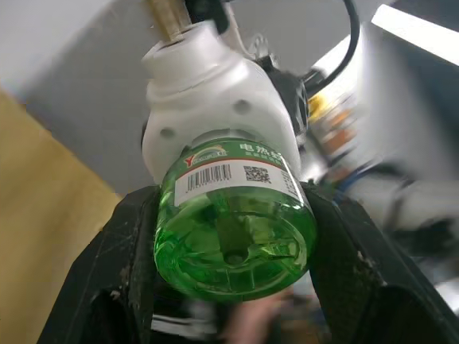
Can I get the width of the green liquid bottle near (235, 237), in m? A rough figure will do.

Roughly 0.04m.

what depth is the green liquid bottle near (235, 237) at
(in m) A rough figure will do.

Roughly 0.07m.

